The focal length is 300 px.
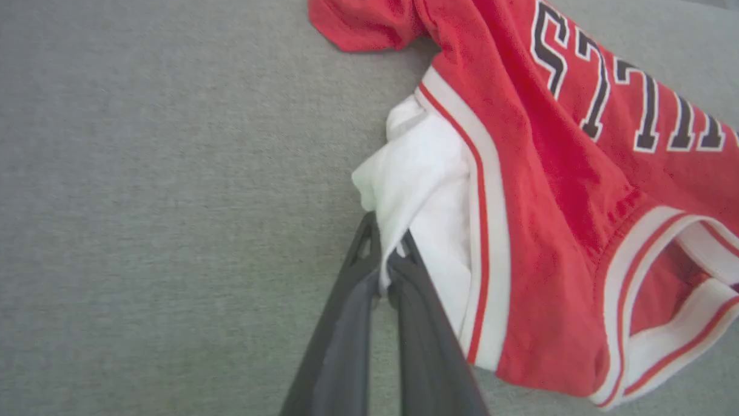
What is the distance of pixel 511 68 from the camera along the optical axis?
16.5 centimetres

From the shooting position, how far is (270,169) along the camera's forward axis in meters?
0.15

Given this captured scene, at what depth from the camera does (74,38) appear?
15.7cm

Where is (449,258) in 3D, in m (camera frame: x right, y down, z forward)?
(0.038, 0.023, 0.140)

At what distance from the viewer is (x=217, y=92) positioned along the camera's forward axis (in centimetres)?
15.8

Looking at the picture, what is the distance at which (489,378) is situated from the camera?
145mm

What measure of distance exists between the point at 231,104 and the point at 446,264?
139mm

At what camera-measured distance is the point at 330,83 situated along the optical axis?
0.555 feet

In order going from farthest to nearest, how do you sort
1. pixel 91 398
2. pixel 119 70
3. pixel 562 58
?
1. pixel 562 58
2. pixel 119 70
3. pixel 91 398

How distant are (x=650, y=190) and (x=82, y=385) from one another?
0.32m

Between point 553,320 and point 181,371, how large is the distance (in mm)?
165

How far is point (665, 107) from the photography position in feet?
0.60

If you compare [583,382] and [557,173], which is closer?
[583,382]

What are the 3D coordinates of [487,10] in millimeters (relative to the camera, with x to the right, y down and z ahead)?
(68, -114, 163)

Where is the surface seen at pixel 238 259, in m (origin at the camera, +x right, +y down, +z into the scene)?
(-0.061, 0.024, 0.140)

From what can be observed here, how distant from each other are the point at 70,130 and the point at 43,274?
71 millimetres

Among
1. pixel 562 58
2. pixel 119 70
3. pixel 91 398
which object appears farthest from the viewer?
pixel 562 58

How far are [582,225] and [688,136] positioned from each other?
105mm

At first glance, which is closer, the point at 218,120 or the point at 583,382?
the point at 583,382

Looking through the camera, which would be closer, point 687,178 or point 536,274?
point 536,274

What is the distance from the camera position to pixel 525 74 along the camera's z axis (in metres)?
0.16

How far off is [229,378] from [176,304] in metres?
0.04

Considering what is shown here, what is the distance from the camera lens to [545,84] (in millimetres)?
163
